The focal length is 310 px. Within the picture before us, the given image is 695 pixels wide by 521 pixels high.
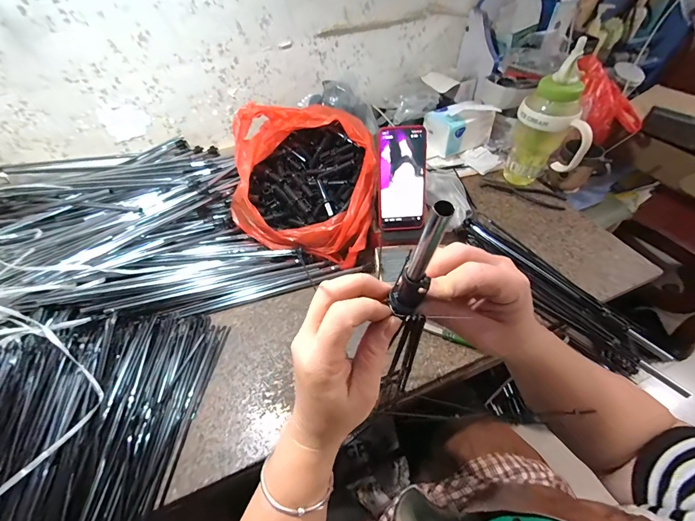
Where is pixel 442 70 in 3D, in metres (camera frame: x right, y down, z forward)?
(0.260, -0.521, 0.860)

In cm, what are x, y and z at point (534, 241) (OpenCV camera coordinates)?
(36.4, -3.7, 61.1)

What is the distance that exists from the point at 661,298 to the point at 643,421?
1415mm

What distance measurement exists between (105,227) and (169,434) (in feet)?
1.204

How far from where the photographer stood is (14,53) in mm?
513

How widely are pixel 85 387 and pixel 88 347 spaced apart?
0.180ft

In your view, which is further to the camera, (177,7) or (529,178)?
(529,178)

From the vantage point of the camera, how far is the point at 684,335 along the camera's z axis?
1.256 m

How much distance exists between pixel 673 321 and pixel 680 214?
49.9 cm

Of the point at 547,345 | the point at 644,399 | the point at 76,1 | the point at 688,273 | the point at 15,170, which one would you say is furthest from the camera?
the point at 688,273

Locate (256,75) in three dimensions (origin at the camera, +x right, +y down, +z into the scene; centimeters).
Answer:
(-19.7, -40.1, 67.9)

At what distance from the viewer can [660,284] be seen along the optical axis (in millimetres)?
1238

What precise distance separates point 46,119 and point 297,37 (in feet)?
1.665

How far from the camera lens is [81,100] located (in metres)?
0.591

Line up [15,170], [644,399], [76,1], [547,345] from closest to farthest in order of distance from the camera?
[547,345]
[644,399]
[76,1]
[15,170]

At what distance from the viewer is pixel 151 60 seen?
0.590 m

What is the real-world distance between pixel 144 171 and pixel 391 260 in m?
0.534

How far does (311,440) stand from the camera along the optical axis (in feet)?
0.694

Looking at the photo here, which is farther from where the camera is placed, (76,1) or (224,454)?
(76,1)

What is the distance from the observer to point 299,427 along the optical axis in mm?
214

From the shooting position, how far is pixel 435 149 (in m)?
0.768

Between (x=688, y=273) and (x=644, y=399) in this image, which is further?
(x=688, y=273)

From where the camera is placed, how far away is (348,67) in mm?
748
